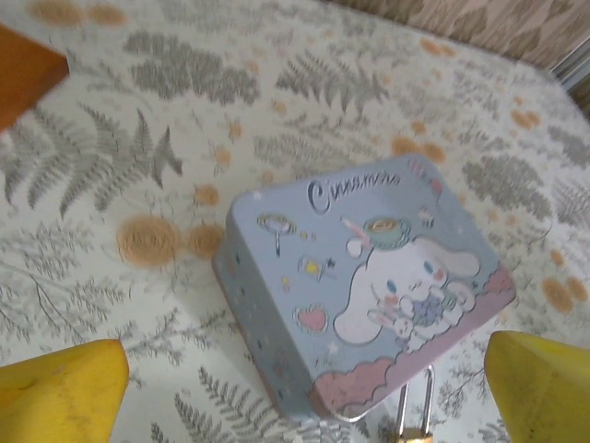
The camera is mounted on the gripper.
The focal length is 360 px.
the brown board depth value ... 26 centimetres
estimated width of the cartoon-printed tin ... 13 centimetres
real length of the cartoon-printed tin ... 18 centimetres
